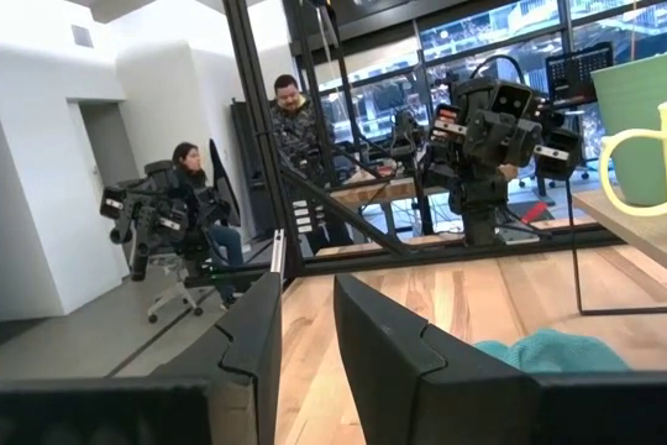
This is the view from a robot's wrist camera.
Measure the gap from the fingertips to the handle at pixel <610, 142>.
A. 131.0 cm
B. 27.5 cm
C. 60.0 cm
B
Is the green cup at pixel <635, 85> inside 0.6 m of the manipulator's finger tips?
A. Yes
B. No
A
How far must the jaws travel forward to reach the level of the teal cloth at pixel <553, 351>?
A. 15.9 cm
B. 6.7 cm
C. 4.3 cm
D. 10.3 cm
A
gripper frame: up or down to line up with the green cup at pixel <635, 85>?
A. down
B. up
B
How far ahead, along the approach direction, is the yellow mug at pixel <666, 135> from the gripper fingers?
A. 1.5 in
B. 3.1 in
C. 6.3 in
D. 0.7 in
C
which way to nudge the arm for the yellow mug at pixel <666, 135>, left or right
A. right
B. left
A
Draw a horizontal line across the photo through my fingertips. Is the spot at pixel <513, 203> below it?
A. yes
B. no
B
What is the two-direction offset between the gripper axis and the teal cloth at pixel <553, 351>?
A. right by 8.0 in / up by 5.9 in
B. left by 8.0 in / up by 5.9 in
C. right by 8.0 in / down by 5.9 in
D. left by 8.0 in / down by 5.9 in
C
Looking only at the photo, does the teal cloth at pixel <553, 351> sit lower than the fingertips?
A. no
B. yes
B
